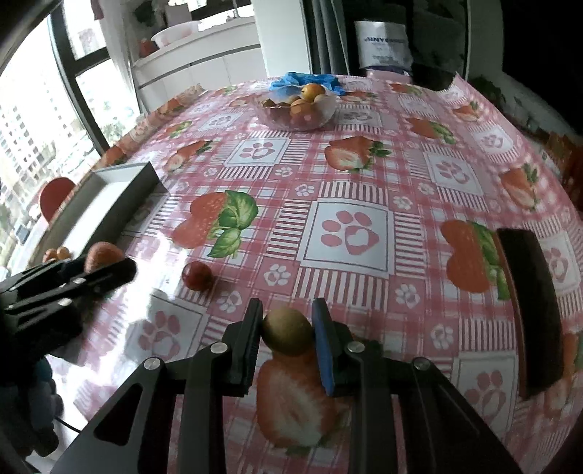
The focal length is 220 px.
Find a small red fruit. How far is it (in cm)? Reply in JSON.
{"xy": [198, 276], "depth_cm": 15.8}
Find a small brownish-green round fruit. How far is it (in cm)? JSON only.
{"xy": [288, 332], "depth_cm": 10.3}
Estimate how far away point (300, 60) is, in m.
0.94
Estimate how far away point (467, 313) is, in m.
0.12
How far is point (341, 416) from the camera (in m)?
0.10
